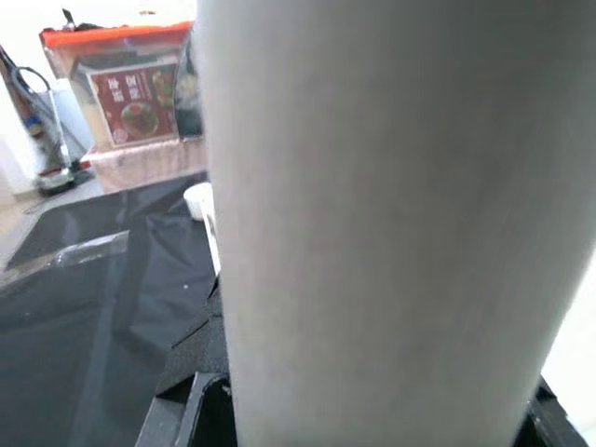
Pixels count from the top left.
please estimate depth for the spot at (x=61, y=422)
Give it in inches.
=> 10.6in
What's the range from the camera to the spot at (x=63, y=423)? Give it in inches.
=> 10.6in
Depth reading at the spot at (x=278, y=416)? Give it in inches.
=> 2.4in
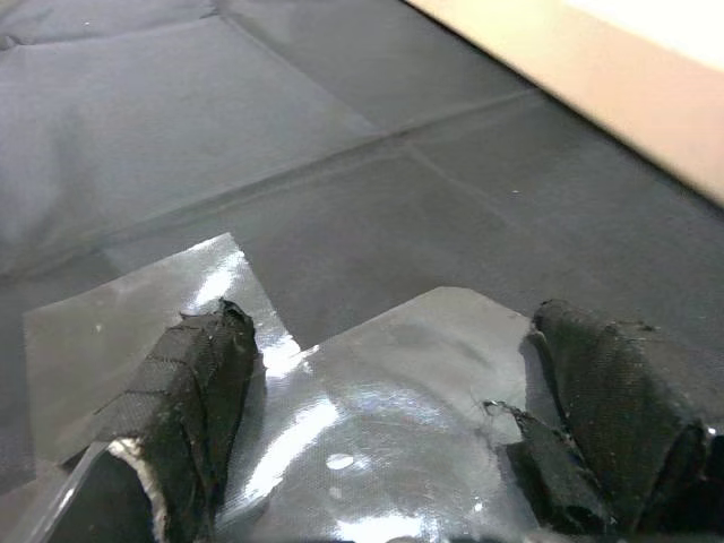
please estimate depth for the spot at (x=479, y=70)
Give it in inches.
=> 8.9in
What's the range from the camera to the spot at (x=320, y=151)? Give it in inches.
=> 7.0in
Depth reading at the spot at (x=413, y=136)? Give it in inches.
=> 7.3in
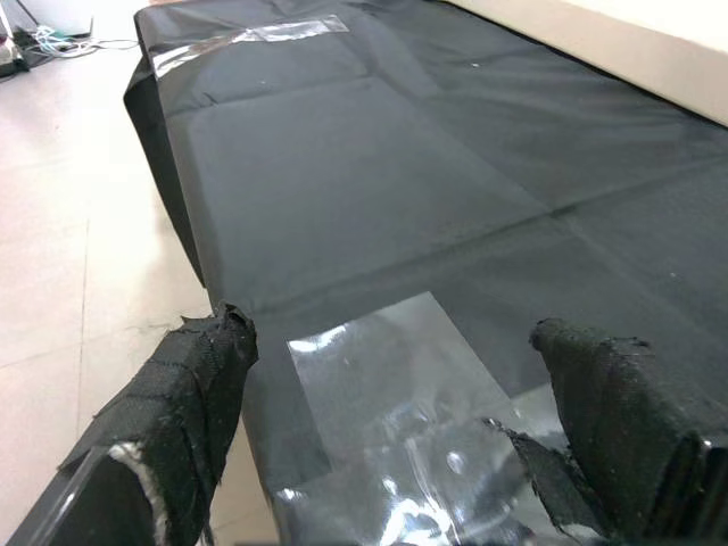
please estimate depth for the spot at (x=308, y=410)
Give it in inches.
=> 5.7in
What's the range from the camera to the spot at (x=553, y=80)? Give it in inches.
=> 12.4in
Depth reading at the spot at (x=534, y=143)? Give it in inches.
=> 10.3in
